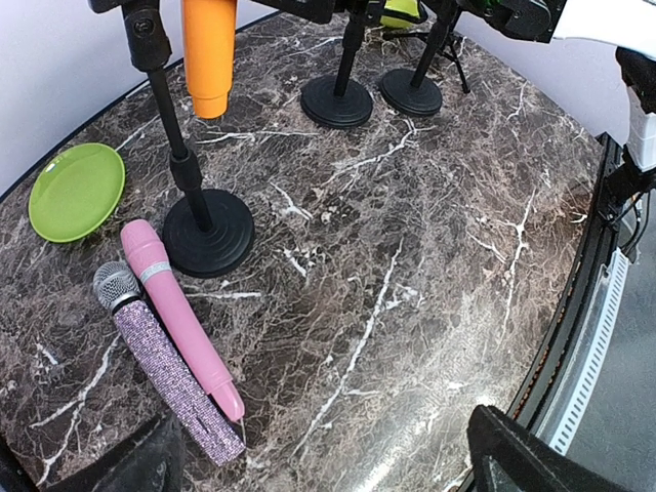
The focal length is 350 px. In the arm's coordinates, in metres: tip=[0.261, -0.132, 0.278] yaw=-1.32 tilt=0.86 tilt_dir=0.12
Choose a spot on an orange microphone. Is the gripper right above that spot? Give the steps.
Orange microphone: pixel (208, 19)
Where the gripper would land: (287, 409)
Offset right in the picture ≈ -0.068 m
Offset up in the picture ≈ 0.209 m
Picture right, in the arm's axes = (cos(yaw), sin(yaw)) = (cos(-1.32), sin(-1.32)) = (0.248, -0.969)
Picture up, in the arm's axes = (-sin(yaw), cos(yaw)) = (0.969, 0.248)
Move = offset right · picture right + offset up · picture up = -0.068 · (0.248, -0.969) + 0.209 · (0.969, 0.248) = (0.186, 0.118) m
Target = tip + move = (0.261, -0.132) + (0.186, 0.118) = (0.447, -0.014) m
Length of the move = √(0.186² + 0.118²) = 0.220 m
Lined up (within 0.02 m)? 0.220 ≥ 0.02, so no
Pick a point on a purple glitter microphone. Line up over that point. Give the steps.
Purple glitter microphone: pixel (117, 291)
Where the gripper would land: (287, 409)
Offset right in the picture ≈ -0.176 m
Offset up in the picture ≈ 0.102 m
Picture right, in the arm's axes = (cos(yaw), sin(yaw)) = (cos(-1.32), sin(-1.32)) = (0.248, -0.969)
Picture up, in the arm's axes = (-sin(yaw), cos(yaw)) = (0.969, 0.248)
Move = offset right · picture right + offset up · picture up = -0.176 · (0.248, -0.969) + 0.102 · (0.969, 0.248) = (0.055, 0.196) m
Target = tip + move = (0.261, -0.132) + (0.055, 0.196) = (0.316, 0.064) m
Length of the move = √(0.055² + 0.196²) = 0.204 m
Already lined up (within 0.02 m)? 0.204 ≥ 0.02, so no
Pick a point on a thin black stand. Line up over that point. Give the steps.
Thin black stand: pixel (208, 233)
Where the gripper would land: (287, 409)
Offset right in the picture ≈ -0.093 m
Offset up in the picture ≈ 0.185 m
Picture right, in the arm's axes = (cos(yaw), sin(yaw)) = (cos(-1.32), sin(-1.32)) = (0.248, -0.969)
Picture up, in the arm's axes = (-sin(yaw), cos(yaw)) = (0.969, 0.248)
Move = offset right · picture right + offset up · picture up = -0.093 · (0.248, -0.969) + 0.185 · (0.969, 0.248) = (0.156, 0.136) m
Target = tip + move = (0.261, -0.132) + (0.156, 0.136) = (0.417, 0.004) m
Length of the move = √(0.156² + 0.136²) = 0.207 m
Already lined up (within 0.02 m)? 0.207 ≥ 0.02, so no
